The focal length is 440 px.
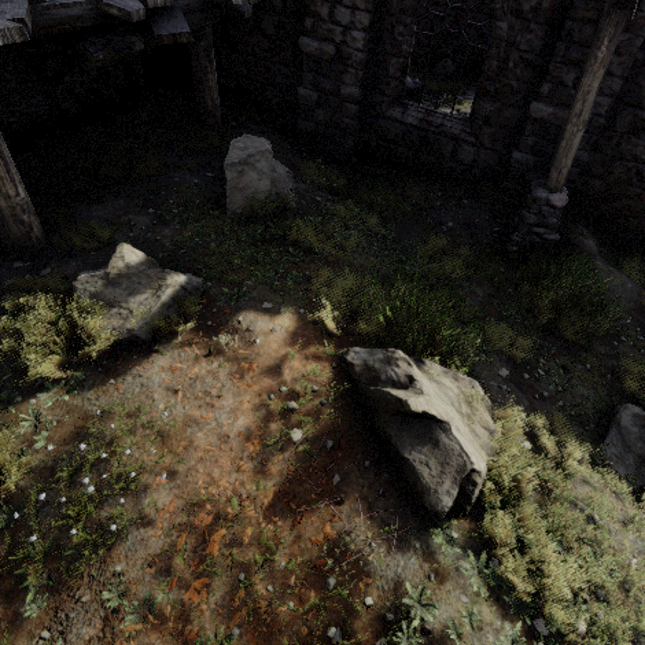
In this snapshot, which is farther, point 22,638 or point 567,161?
point 567,161

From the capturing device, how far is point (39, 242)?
5887 mm

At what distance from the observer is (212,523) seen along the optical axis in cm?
384

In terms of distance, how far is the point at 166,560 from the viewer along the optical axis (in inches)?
145

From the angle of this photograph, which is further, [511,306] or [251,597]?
[511,306]

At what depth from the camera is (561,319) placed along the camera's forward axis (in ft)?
21.0

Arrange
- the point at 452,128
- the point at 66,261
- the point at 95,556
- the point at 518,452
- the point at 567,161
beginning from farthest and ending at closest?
the point at 452,128, the point at 567,161, the point at 66,261, the point at 518,452, the point at 95,556

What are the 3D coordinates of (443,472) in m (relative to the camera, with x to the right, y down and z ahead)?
(1.05, 1.25, 3.74)

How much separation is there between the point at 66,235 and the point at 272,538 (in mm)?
4543

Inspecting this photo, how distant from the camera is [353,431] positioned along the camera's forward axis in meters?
4.32

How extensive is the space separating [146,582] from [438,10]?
1884 cm

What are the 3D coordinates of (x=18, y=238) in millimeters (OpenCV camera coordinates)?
(-3658, -1063, 5723)

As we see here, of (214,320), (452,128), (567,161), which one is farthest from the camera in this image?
(452,128)

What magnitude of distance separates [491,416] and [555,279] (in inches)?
127

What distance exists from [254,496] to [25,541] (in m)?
1.70

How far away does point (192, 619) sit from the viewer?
3.45 meters

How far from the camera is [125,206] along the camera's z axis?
262 inches

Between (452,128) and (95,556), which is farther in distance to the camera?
(452,128)

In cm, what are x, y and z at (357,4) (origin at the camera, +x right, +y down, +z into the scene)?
(66, -587, 758)

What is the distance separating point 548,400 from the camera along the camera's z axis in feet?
18.2

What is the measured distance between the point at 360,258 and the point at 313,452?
10.6 ft

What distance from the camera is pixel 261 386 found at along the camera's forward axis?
4.63 metres

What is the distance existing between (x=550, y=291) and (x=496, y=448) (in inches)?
138
